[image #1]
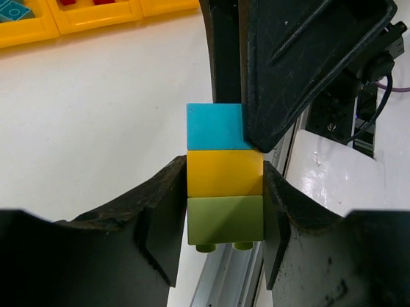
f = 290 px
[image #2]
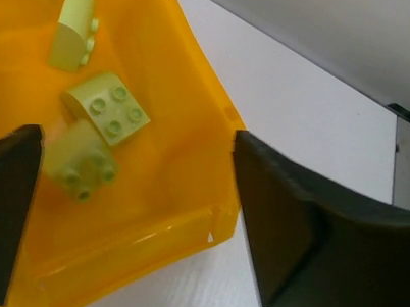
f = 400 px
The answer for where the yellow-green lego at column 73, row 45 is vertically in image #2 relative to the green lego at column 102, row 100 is up.
